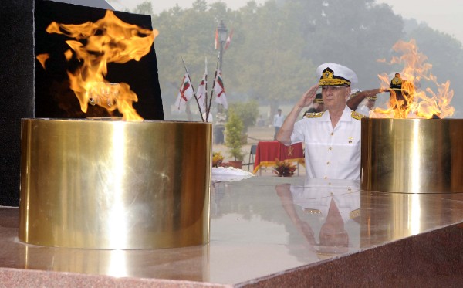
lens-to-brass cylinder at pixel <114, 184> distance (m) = 3.39
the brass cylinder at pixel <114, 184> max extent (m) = 0.55
